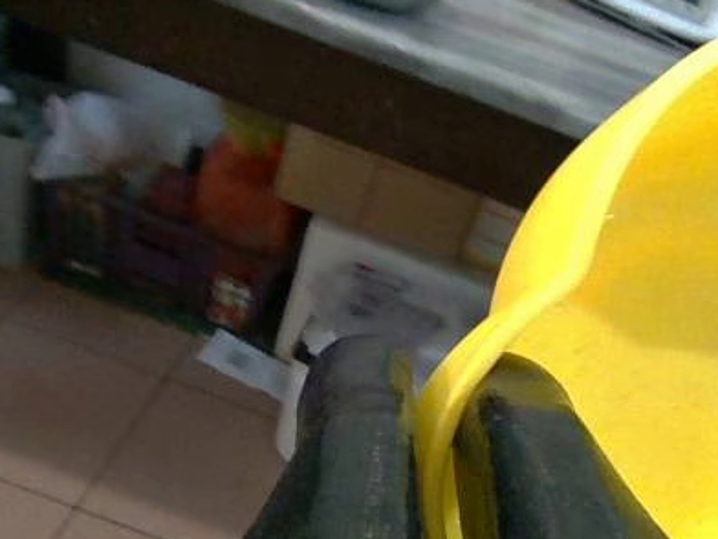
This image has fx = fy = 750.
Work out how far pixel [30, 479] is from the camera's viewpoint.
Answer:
approx. 99.2 cm
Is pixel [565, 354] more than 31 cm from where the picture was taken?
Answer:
no
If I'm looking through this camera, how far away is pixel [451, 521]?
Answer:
approx. 8.6 cm
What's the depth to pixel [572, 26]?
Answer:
approx. 79.2 cm
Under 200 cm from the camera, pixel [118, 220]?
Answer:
yes
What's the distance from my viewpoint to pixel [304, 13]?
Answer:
approx. 54.9 cm
